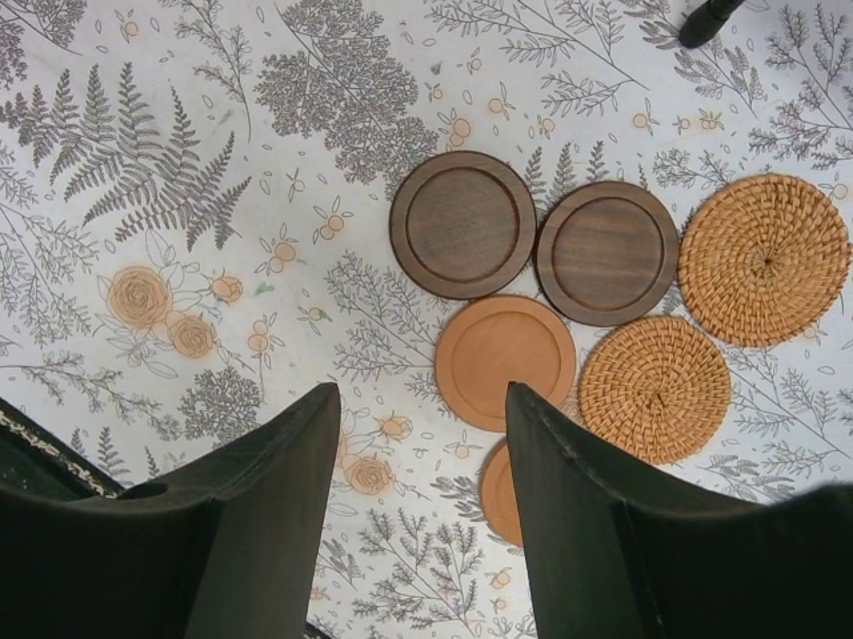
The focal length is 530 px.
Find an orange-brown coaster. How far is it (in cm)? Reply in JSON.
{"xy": [501, 340], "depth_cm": 33.1}
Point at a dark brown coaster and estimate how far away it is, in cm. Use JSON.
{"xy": [463, 213], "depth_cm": 31.8}
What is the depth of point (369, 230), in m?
0.325
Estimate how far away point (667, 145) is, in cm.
31.7
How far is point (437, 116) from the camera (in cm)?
31.4
